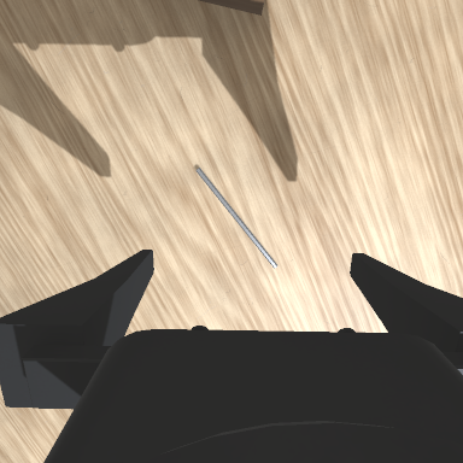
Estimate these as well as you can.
end effector tip to the driver bit seen at (235, 217) distance ... 46 mm
point (29, 221) z distance from camera ... 202 mm
point (329, 141) distance from fingertips ... 85 mm
side offset from the jaws to point (29, 221) ... left: 135 mm
